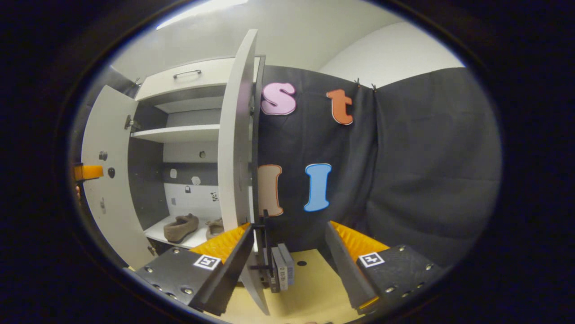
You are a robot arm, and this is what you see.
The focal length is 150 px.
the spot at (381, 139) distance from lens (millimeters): 759
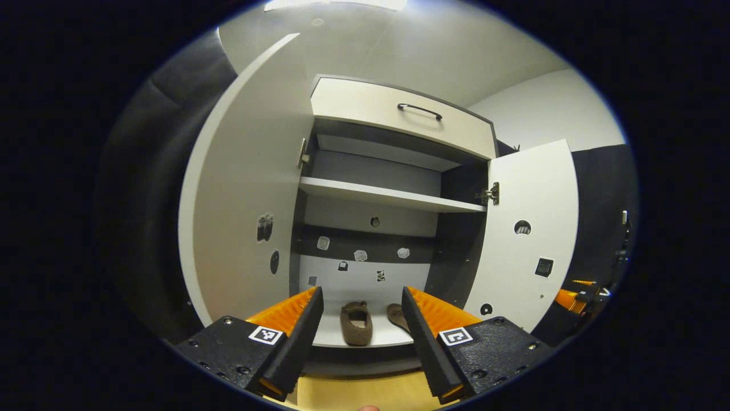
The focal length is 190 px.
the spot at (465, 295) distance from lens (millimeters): 432
